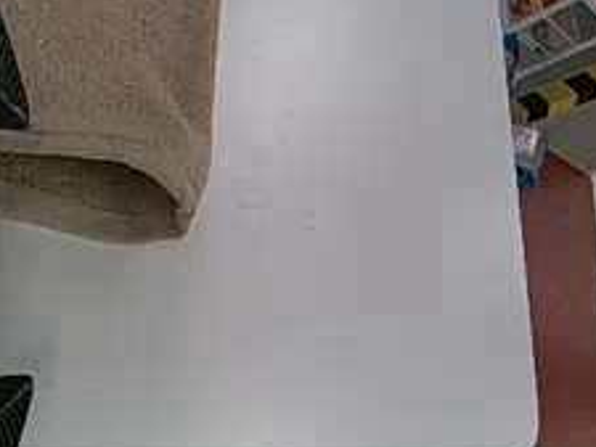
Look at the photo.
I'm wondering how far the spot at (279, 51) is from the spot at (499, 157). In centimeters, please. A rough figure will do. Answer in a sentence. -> The 3D distance between the spot at (499, 157) and the spot at (279, 51) comes to 27 cm.
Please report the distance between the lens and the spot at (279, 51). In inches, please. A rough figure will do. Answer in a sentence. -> In this image, the depth of the spot at (279, 51) is roughly 15 in.
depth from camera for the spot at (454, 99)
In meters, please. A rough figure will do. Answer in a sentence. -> The spot at (454, 99) sits 0.52 m from the camera.
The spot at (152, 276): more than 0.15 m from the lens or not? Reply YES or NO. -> YES
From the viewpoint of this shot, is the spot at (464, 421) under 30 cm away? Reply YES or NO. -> NO
